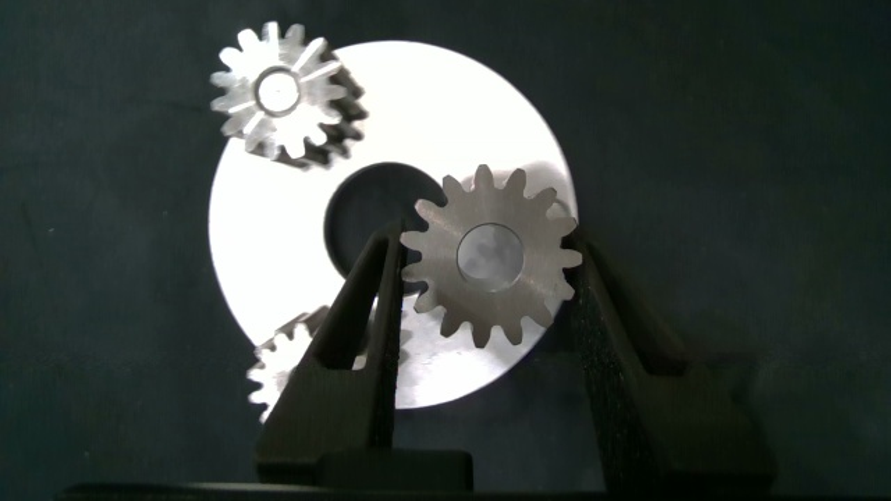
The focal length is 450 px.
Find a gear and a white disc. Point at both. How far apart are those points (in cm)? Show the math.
Gear: pixel (487, 304), depth ≈ 10.4 cm
White disc: pixel (453, 120), depth ≈ 16.1 cm
Difference across the image ≈ 5.9 cm
Depth difference = 16.1 − 10.4 = 5.7 cm
Straight-line distance = √(difference across the image² + depth difference²) = √(5.9² + 5.7²) = 8.2 cm
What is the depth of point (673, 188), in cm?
17.2
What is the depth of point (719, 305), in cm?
17.6
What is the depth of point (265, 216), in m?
0.17
